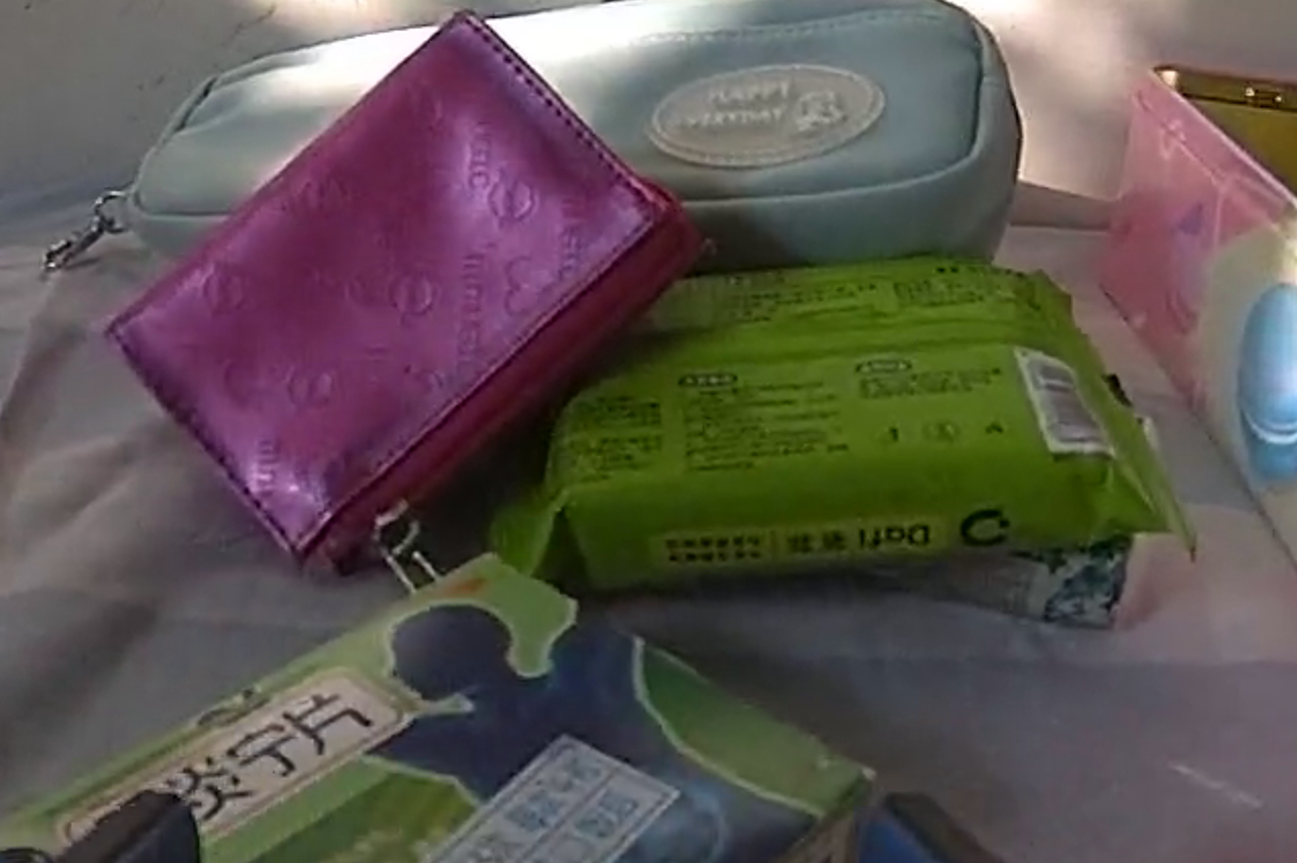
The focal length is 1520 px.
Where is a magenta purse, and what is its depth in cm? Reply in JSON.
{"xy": [453, 249], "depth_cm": 29.0}
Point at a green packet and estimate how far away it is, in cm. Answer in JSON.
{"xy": [825, 416], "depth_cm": 27.8}
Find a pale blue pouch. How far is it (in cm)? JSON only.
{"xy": [825, 131], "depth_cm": 33.5}
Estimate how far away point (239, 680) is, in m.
0.265
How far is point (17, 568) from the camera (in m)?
0.289
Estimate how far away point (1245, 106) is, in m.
0.435
